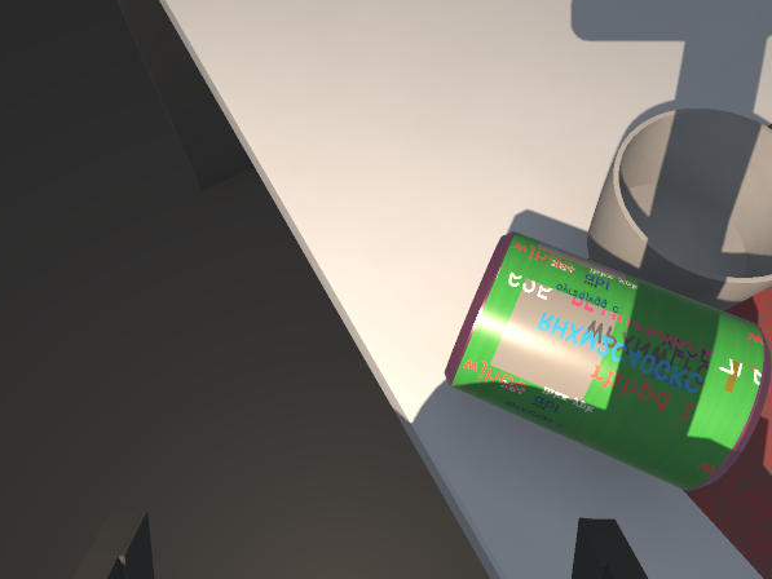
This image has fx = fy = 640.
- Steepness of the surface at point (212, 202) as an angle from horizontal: 0°
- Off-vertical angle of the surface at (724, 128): 3°
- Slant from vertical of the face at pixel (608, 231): 5°
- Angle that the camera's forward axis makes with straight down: 24°
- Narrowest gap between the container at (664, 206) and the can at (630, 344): 0.006 metres
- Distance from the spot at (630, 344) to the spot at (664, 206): 0.136 metres
